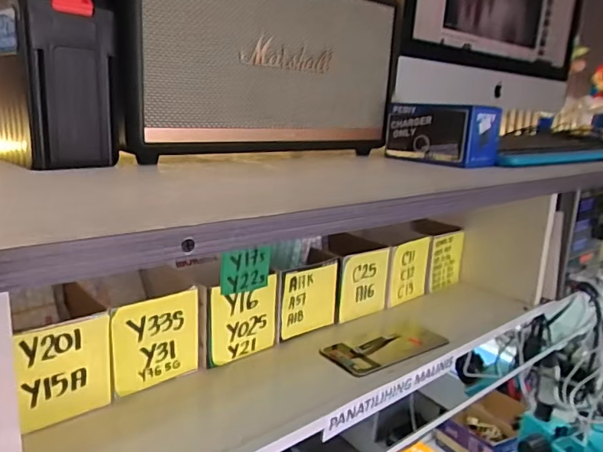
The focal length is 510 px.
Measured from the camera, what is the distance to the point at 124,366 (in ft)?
1.565

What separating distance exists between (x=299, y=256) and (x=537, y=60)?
1.723ft

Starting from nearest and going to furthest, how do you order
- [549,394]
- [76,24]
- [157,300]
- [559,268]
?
[76,24] < [157,300] < [559,268] < [549,394]

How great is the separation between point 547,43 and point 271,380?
69.0 cm

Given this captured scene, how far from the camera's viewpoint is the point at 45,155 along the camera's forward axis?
1.287 feet

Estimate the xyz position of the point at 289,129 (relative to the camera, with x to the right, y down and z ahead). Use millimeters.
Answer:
(-13, -102, 532)

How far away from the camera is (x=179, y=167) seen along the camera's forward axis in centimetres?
46.7

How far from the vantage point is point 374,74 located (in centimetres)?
59.5

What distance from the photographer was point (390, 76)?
626mm

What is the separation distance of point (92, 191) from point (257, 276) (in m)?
0.193

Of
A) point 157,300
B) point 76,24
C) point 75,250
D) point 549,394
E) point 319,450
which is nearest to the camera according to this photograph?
point 75,250

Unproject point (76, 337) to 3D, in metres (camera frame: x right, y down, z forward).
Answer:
(-0.194, 0.096, 0.436)

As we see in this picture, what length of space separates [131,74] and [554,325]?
921 mm

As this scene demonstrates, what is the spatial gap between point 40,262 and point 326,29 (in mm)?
418

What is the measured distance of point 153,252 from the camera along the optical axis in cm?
23.8

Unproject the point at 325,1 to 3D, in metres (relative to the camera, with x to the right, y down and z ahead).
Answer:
(0.025, -0.231, 0.520)

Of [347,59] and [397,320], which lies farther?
[397,320]

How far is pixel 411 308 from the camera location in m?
0.745

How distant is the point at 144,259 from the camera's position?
0.775 feet

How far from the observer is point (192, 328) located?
0.521 m

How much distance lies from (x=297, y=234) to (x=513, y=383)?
1.191m

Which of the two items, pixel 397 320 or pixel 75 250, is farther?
pixel 397 320

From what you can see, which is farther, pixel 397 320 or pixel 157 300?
pixel 397 320
